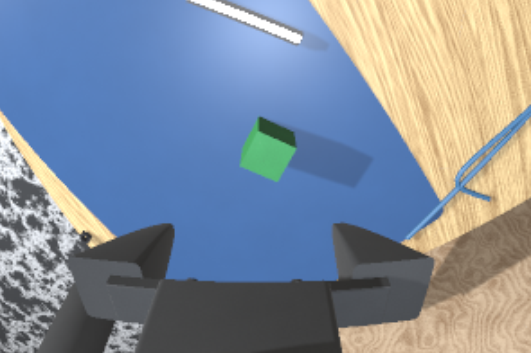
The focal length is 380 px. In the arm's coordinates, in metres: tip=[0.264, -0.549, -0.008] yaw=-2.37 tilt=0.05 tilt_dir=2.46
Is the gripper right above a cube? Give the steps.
Cube: pixel (269, 150)
Where the gripper would land: (256, 162)
Offset right in the picture: about 0.008 m
Offset up in the picture: about 0.009 m
Picture right, in the arm's axes = (cos(yaw), sin(yaw)) = (cos(-2.37), sin(-2.37)) = (-0.717, -0.697)
Picture up, in the arm's axes = (-sin(yaw), cos(yaw)) = (0.697, -0.717)
Move = offset right * picture right + offset up * picture up = 0.008 * (-0.717, -0.697) + 0.009 * (0.697, -0.717) = (0.001, -0.012) m
New position = tip + move = (0.264, -0.549) + (0.001, -0.012) = (0.265, -0.561) m
Length of the move = sqrt(0.001^2 + (-0.012)^2) = 0.012 m
Lined up (within 0.02 m)? 0.012 < 0.02, so yes
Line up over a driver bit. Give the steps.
Driver bit: pixel (243, 17)
Where the gripper would land: (256, 162)
Offset right in the picture: about -0.005 m
Offset up in the picture: about 0.086 m
Picture right, in the arm's axes = (cos(yaw), sin(yaw)) = (cos(-2.37), sin(-2.37)) = (-0.717, -0.697)
Picture up, in the arm's axes = (-sin(yaw), cos(yaw)) = (0.697, -0.717)
Move = offset right * picture right + offset up * picture up = -0.005 * (-0.717, -0.697) + 0.086 * (0.697, -0.717) = (0.064, -0.058) m
New position = tip + move = (0.264, -0.549) + (0.064, -0.058) = (0.328, -0.607) m
Length of the move = sqrt(0.064^2 + (-0.058)^2) = 0.086 m
Lined up before moving (within 0.02 m)? 0.086 >= 0.02, so no
